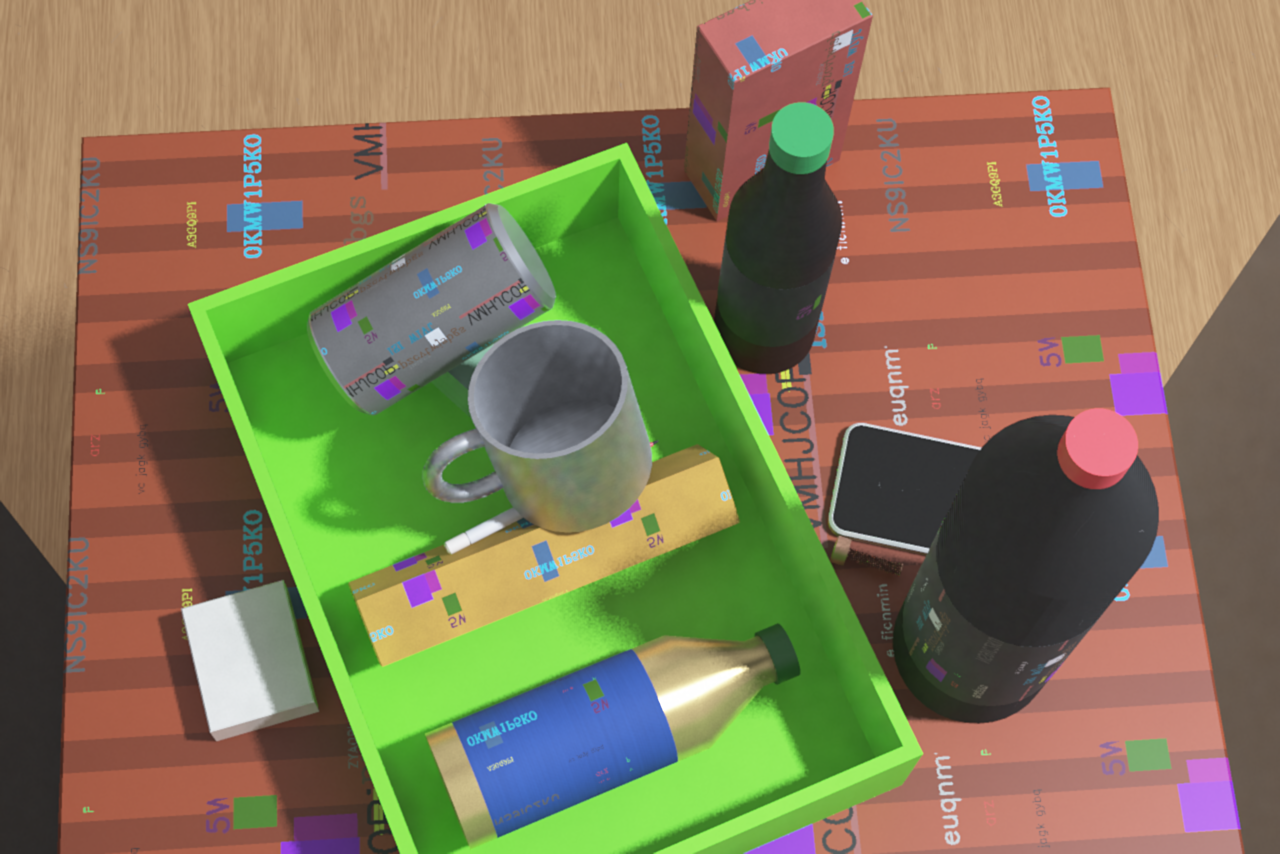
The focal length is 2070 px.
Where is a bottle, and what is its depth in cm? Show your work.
Position in the image: (600, 727)
Edges: (447, 791), (793, 647)
Apparent span = sqrt((793 - 447)^2 + (791 - 647)^2) = 375 px
Actual span ≈ 19.6 cm
Distance from the camera = focal length * actual span / apparent span = 2070 * 19.6 / 375 = 108.2 cm
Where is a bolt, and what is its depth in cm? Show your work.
Position in the image: (846, 553)
Edges: (834, 548), (900, 570)
Apparent span = sqrt((900 - 834)^2 + (570 - 548)^2) = 70 px
Actual span ≈ 3.9 cm
Distance from the camera = focal length * actual span / apparent span = 2070 * 3.9 / 70 = 115.3 cm
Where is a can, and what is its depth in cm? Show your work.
Position in the image: (430, 310)
Edges: (326, 372), (533, 247)
Apparent span = sqrt((533 - 326)^2 + (372 - 247)^2) = 242 px
Actual span ≈ 12.9 cm
Distance from the camera = focal length * actual span / apparent span = 2070 * 12.9 / 242 = 110.3 cm
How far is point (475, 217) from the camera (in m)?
1.096
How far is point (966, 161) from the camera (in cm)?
125.8
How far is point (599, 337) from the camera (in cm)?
106.4
